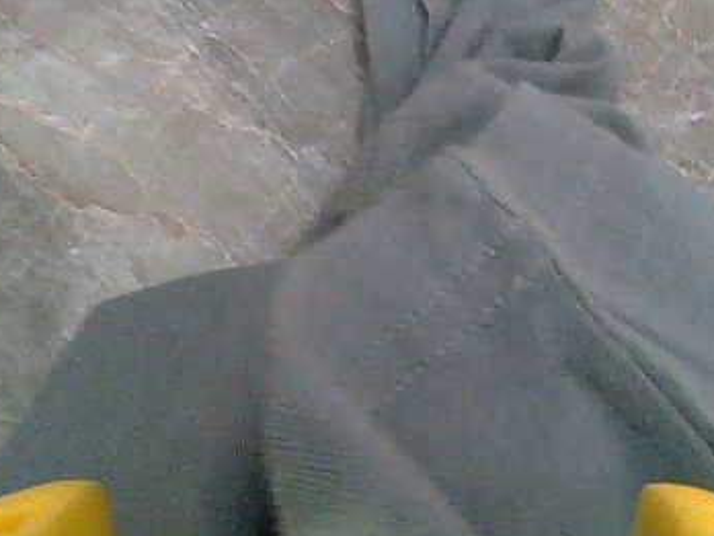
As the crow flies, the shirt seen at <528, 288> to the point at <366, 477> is 35 millimeters.
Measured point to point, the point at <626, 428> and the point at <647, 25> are 177 millimeters apart.
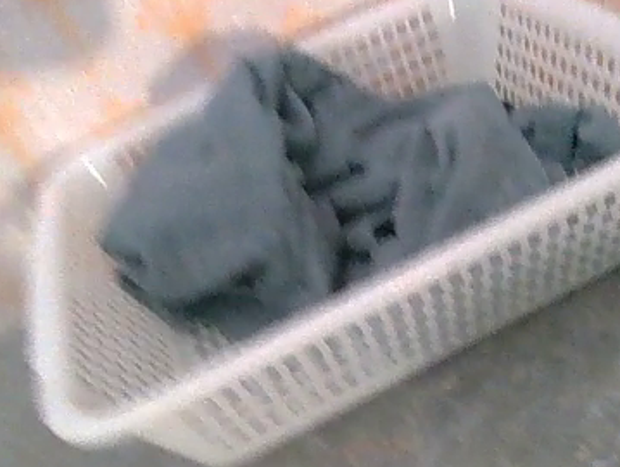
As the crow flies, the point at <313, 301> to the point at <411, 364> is 69 millimeters.
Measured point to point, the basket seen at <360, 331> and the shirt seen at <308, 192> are 134 millimeters apart.
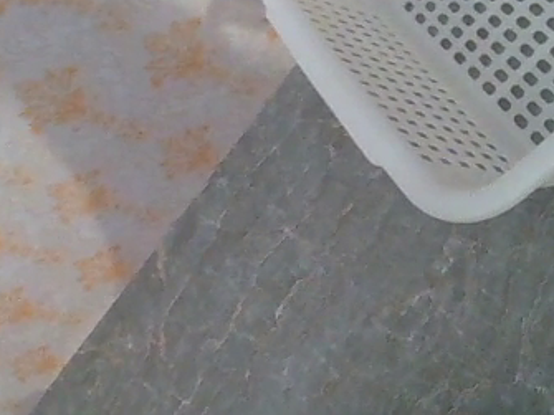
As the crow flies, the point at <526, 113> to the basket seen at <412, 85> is 66 millimeters.
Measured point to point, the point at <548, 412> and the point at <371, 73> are 203 millimeters apart.
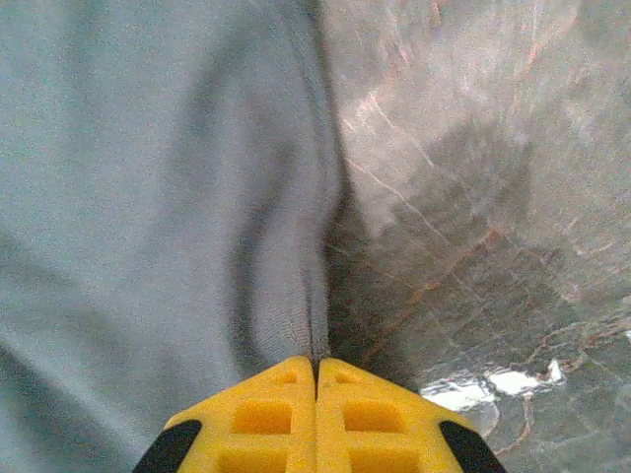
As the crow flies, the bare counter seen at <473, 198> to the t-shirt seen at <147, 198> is 108 millimeters.
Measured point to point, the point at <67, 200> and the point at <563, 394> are 179 millimeters apart.
